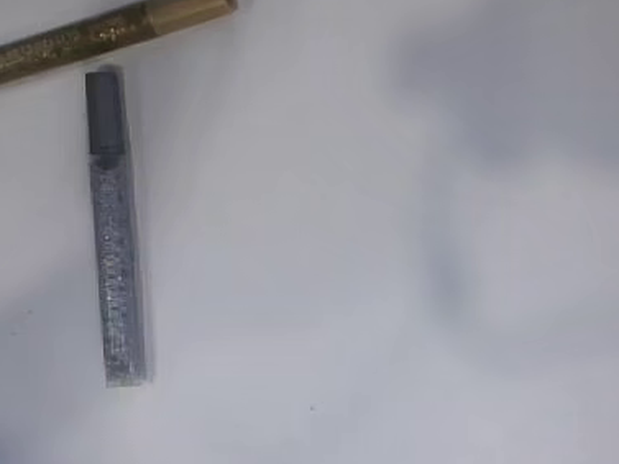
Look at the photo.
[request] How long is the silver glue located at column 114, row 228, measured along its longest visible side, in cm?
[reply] 13.2
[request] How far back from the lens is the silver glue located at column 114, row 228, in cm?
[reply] 33.9
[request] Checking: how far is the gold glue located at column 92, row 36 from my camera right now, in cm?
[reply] 32.9
